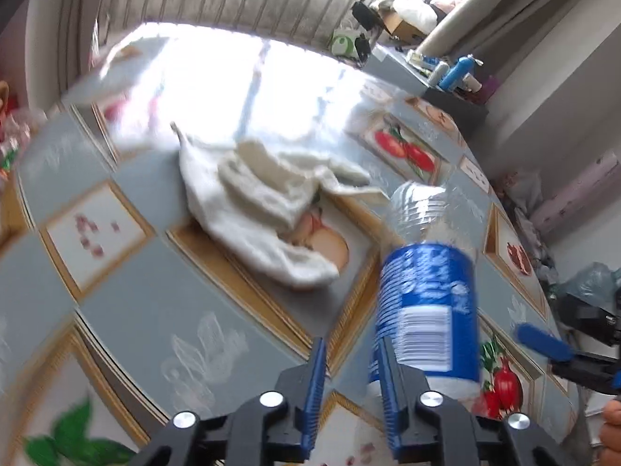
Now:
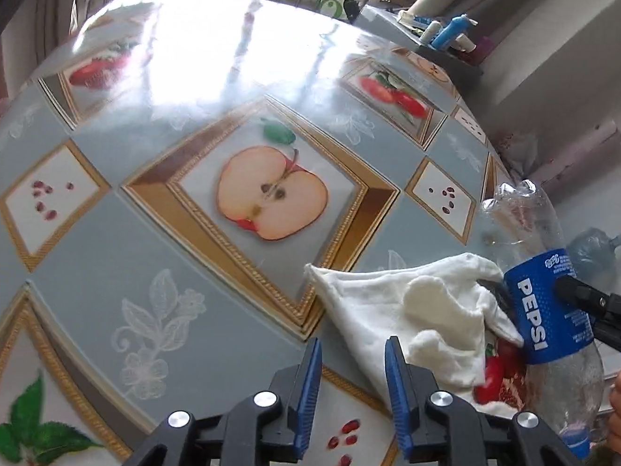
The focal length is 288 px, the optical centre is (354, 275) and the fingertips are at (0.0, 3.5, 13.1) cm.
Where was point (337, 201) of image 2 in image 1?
[357, 257]
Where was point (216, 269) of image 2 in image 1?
[256, 315]
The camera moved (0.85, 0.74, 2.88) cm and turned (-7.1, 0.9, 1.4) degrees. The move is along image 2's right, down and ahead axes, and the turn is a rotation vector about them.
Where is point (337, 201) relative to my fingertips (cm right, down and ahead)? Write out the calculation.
In image 1: (357, 257)
Lens distortion: too large to triangulate
Estimated depth ≈ 17.7 cm
Right of the camera ≈ -1.1 cm
Down from the camera ≈ -4.7 cm
Offset = (right, down, depth) - fingertips = (-1.1, -4.7, 17.7) - (0.0, 3.5, 13.1) = (-1.1, -8.2, 4.6) cm
If I closed now, would that point be between the fingertips? no
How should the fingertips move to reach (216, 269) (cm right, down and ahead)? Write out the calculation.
In image 1: (256, 315)
Lens distortion: too large to triangulate
Estimated depth ≈ 12.7 cm
Right of the camera ≈ -6.6 cm
Down from the camera ≈ -0.3 cm
Offset = (right, down, depth) - fingertips = (-6.6, -0.3, 12.7) - (0.0, 3.5, 13.1) = (-6.6, -3.8, -0.4) cm
If I closed now, would that point be between the fingertips? no
